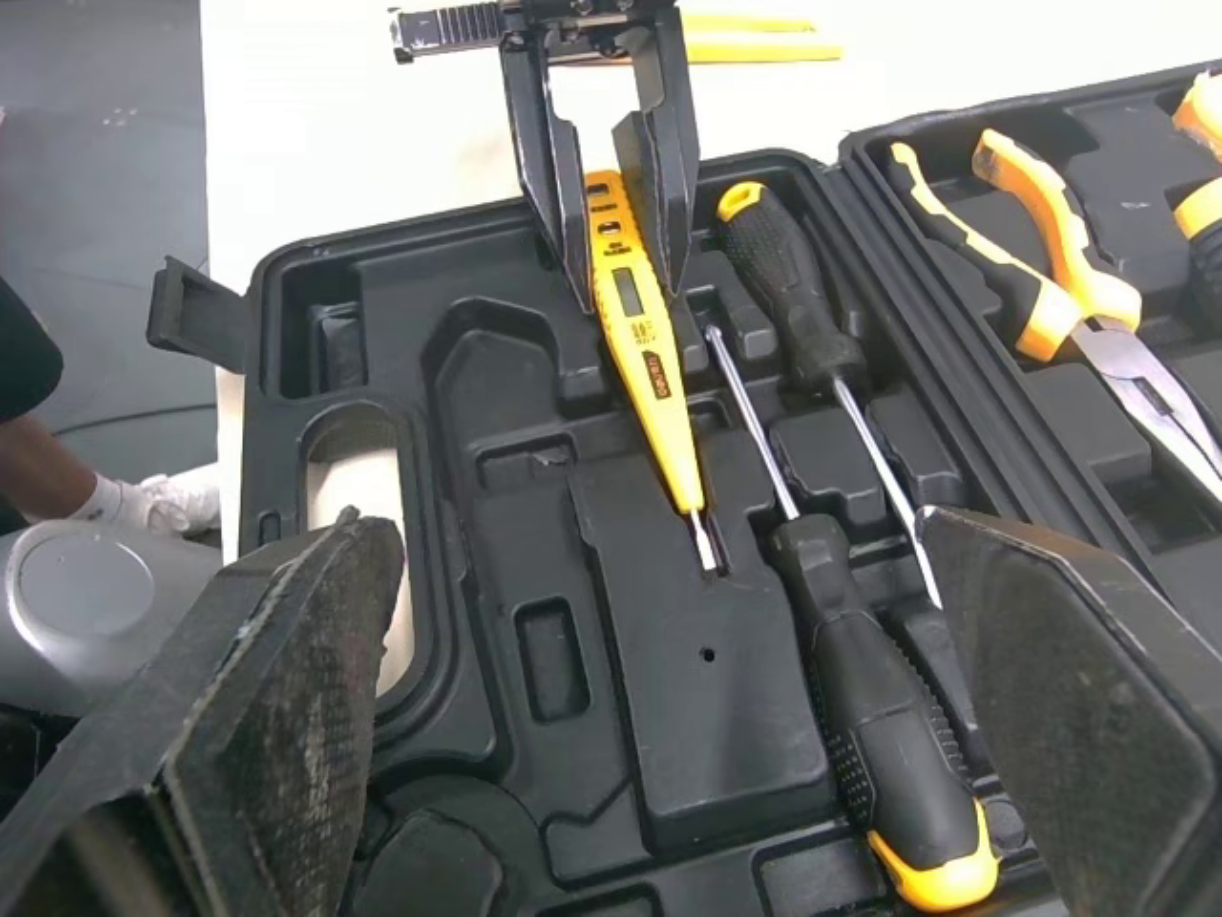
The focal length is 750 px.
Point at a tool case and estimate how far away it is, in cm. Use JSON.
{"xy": [600, 746], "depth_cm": 16.6}
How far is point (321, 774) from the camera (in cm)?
7.0
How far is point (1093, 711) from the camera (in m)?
0.07
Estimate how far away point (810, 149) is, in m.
0.29
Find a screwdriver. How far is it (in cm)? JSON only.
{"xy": [631, 304], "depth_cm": 20.8}
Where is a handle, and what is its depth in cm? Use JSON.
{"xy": [770, 253], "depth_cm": 22.8}
